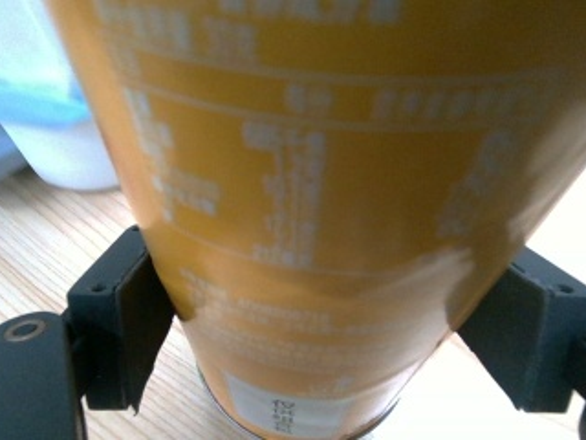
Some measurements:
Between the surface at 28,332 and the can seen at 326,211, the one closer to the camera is the can seen at 326,211.
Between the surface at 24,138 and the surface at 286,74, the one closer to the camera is the surface at 286,74.
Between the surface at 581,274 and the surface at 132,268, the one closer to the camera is the surface at 132,268.
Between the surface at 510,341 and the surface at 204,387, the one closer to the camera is the surface at 510,341.
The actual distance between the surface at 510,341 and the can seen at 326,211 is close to 60 mm.
